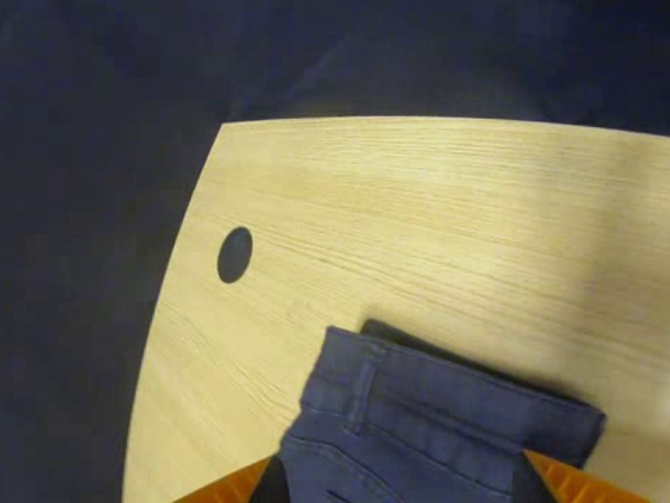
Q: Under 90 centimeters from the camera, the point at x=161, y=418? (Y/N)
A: Y
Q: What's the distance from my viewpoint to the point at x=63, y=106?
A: 36.5 centimeters
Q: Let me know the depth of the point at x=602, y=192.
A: 19.6 centimeters
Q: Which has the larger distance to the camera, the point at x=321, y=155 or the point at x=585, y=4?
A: the point at x=585, y=4
